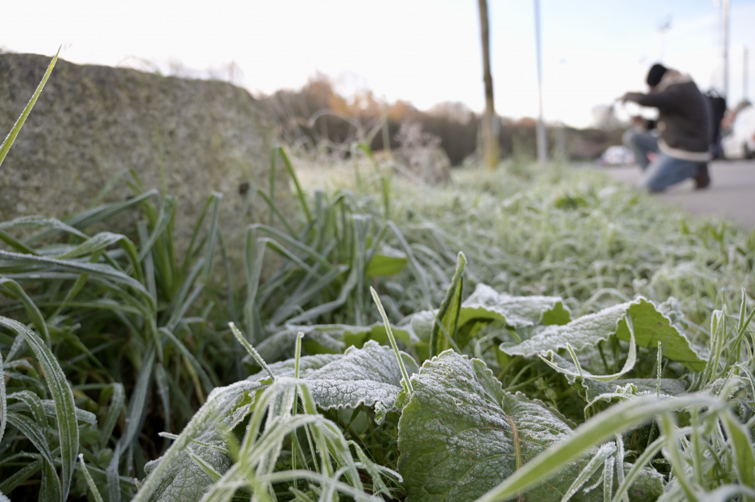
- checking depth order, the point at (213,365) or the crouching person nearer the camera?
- The nearer one is the point at (213,365).
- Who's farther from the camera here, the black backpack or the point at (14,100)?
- That would be the black backpack.
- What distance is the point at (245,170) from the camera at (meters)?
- It's about 1.54 meters away.
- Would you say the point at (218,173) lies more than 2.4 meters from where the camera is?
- No
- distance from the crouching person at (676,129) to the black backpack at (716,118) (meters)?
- Approximately 0.75 meters.
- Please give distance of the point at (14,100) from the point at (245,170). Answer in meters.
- ~0.54 meters
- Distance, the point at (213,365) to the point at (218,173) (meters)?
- Around 0.50 meters.
